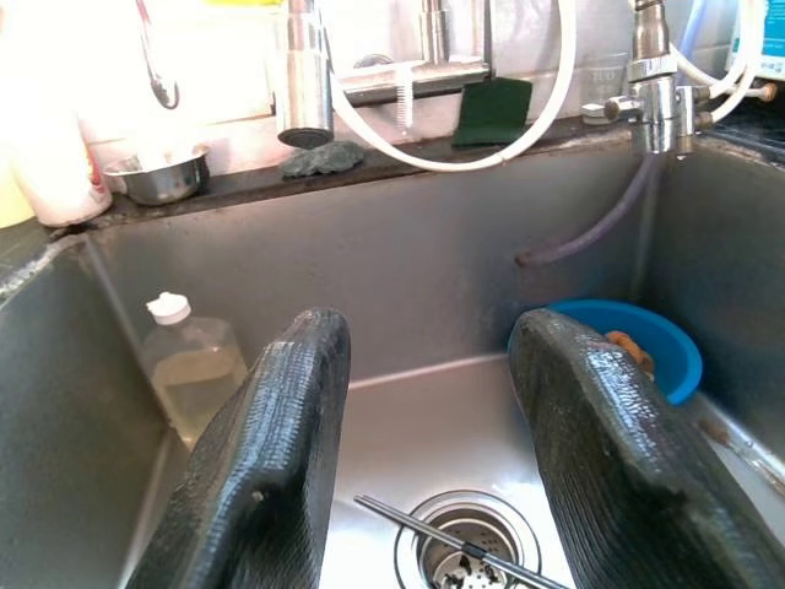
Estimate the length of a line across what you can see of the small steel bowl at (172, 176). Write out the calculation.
Physical size ≈ 7.1 cm
Edges: (119, 185), (207, 171)
Apparent size = √((207 - 119)² + (185 - 171)²) = 89 px
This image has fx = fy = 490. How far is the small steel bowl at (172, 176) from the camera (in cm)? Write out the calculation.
Distance = focal length · physical size / apparent size = 490 · 7.1 / 89 = 39.1 cm
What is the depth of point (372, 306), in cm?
47.9
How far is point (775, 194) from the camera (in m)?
0.339
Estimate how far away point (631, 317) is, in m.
0.477
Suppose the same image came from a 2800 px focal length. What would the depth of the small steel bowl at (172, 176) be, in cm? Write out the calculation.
Distance = focal length · physical size / apparent size = 2800 · 7.1 / 89 = 223.4 cm
